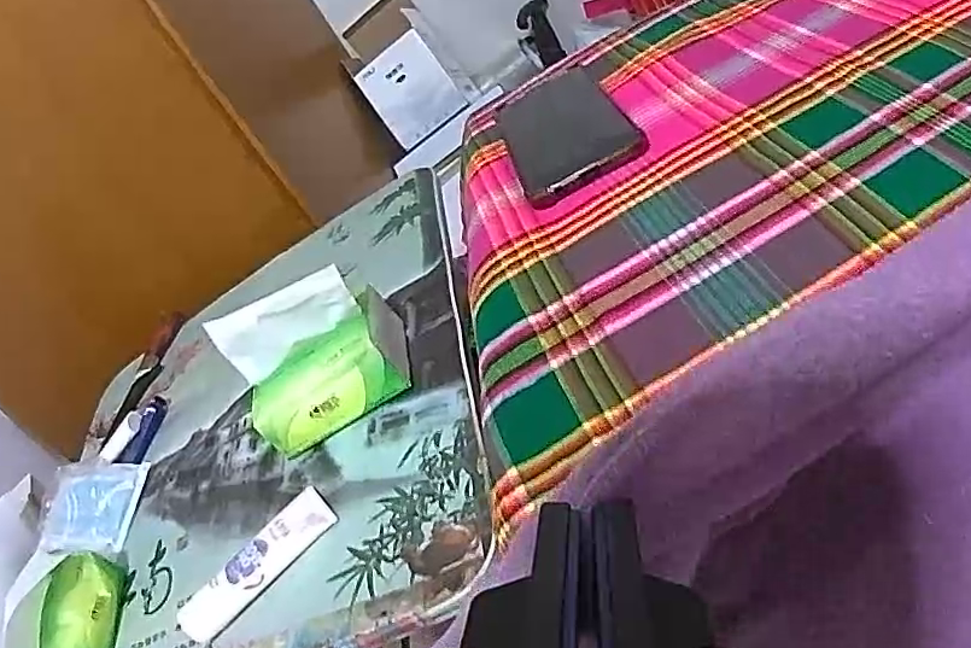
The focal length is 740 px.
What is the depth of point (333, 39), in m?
1.309
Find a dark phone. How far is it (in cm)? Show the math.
Pixel: (565, 132)
Edges: (511, 159), (614, 103)
Size in the image = sqrt((614 - 511)**2 + (159 - 103)**2) = 117 px
True size ~ 7.5 cm
Distance from the camera = focal length * true size / size in the image = 740 * 7.5 / 117 = 47.4 cm
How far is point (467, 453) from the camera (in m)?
0.501
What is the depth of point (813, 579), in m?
0.195
